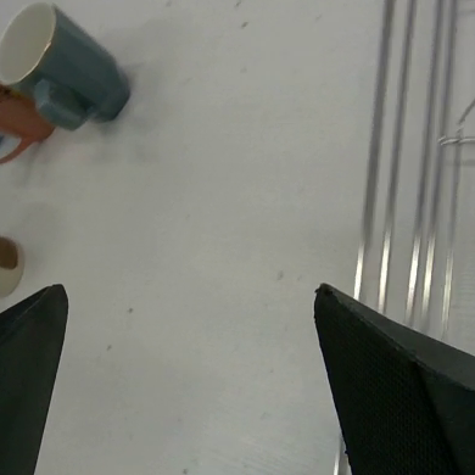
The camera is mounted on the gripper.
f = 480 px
the grey-teal mug at <49, 57> length - 126 mm
which nearer the grey-teal mug at <49, 57> or the rack at <465, 258> - the rack
